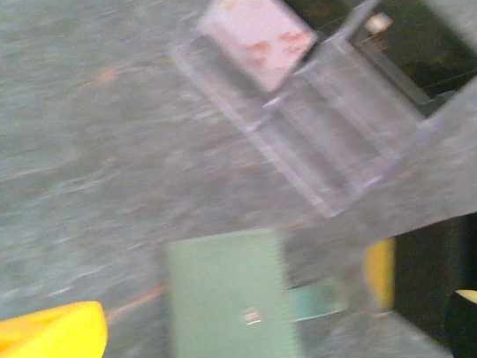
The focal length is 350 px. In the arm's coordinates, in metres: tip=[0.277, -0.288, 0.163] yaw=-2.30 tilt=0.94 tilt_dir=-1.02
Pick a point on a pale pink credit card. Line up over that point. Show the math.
Pale pink credit card: pixel (258, 32)
Where the gripper would land: (192, 329)
Error right in the picture ≈ 0.025 m
Error up in the picture ≈ 0.214 m
Picture right, in the arm's axes = (cos(yaw), sin(yaw)) = (cos(-2.30), sin(-2.30)) = (-0.666, -0.746)
Picture up, in the arm's axes = (-sin(yaw), cos(yaw)) = (0.746, -0.666)
Move = error right * picture right + error up * picture up = 0.025 * (-0.666, -0.746) + 0.214 * (0.746, -0.666) = (0.143, -0.161) m
New position = tip + move = (0.277, -0.288) + (0.143, -0.161) = (0.420, -0.449) m
Length of the move = sqrt(0.143^2 + (-0.161)^2) = 0.215 m
Already lined up (within 0.02 m)? 0.215 >= 0.02, so no
